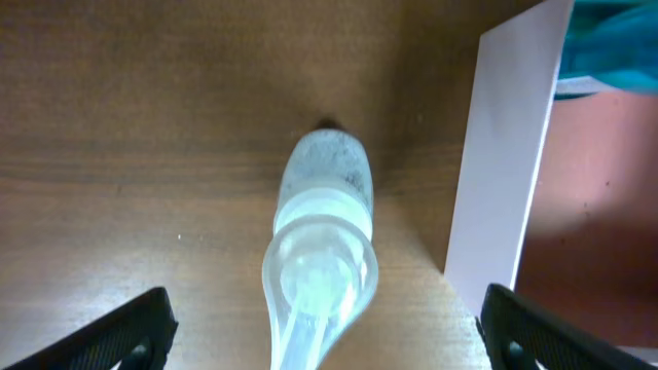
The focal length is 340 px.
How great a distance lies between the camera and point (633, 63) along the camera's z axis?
12.5 cm

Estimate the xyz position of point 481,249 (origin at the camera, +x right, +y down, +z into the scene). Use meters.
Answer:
(0.097, 0.041, 0.214)

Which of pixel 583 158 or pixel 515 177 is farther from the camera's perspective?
pixel 583 158

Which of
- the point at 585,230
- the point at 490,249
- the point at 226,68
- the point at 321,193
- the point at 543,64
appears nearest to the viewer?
the point at 321,193

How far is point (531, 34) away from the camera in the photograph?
0.17 m

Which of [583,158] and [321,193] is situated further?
[583,158]

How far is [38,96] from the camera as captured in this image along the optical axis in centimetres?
24.7

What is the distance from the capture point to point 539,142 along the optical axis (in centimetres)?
16.2

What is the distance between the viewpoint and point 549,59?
0.520 ft

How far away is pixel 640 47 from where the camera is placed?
12.3cm

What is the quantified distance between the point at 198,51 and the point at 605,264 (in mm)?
362

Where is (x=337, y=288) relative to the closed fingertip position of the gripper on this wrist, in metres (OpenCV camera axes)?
(0.003, -0.004, 0.003)

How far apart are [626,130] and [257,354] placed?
1.144 ft

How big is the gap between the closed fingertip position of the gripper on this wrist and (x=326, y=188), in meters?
0.05

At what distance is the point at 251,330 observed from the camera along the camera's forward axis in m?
0.29

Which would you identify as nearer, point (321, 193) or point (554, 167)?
point (321, 193)

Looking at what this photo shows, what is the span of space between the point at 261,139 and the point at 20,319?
10.32 inches

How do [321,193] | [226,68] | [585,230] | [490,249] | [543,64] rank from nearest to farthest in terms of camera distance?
[321,193] < [543,64] < [490,249] < [226,68] < [585,230]

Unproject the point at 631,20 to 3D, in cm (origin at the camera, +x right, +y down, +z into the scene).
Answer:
(11.6, -6.4, 12.7)

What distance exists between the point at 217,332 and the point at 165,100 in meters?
0.20

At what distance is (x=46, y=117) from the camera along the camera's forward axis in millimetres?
250

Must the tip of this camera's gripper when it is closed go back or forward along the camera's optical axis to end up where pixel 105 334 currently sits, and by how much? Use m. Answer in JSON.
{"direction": "back", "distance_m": 0.028}

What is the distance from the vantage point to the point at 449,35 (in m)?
0.24

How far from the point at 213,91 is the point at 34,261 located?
8.17 inches

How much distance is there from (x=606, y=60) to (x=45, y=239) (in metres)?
0.38

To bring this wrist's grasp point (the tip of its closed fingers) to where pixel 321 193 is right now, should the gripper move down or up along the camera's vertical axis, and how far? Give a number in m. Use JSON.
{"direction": "up", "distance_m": 0.031}

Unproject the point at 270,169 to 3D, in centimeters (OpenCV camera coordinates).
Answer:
(-4.6, -1.3, 25.8)
